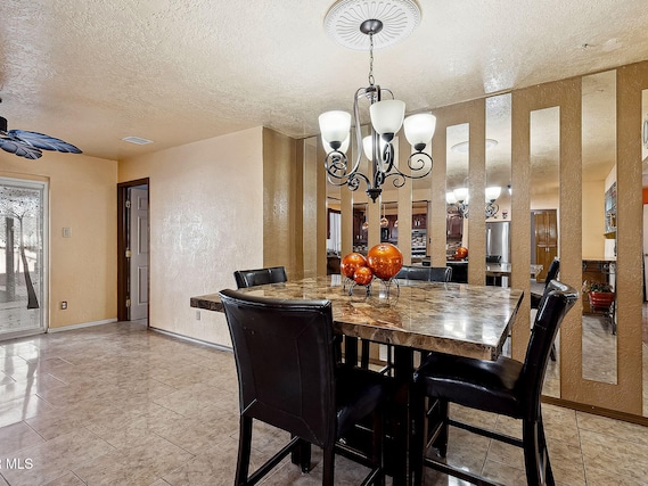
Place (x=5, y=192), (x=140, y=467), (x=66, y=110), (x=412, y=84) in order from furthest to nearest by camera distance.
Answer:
(x=5, y=192), (x=66, y=110), (x=412, y=84), (x=140, y=467)

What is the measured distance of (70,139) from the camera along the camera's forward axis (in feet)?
13.4

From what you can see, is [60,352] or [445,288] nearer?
[445,288]

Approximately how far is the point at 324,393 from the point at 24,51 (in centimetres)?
273

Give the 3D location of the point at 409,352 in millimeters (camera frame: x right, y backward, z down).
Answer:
(377, -1585, 485)

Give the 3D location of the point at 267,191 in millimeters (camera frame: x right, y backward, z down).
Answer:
(-599, -3710, -536)

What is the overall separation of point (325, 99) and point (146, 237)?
3.92 metres

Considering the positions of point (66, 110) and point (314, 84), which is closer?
point (314, 84)

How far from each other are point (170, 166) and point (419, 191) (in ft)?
17.5

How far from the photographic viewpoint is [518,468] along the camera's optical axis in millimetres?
1894

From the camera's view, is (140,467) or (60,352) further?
(60,352)

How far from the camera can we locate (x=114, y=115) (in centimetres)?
335

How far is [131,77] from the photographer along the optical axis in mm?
2586

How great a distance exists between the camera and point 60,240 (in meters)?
4.68

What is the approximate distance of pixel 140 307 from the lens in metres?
5.49

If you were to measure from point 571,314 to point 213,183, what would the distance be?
11.9 ft

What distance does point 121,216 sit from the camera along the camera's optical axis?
5261mm

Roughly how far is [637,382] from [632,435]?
0.36 meters

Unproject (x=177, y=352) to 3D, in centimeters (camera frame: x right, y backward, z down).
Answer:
(-160, -383, 118)

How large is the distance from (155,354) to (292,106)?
2889 millimetres

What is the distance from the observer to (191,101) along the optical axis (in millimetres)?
3050

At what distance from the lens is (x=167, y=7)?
182cm

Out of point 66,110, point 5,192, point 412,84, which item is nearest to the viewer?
point 412,84
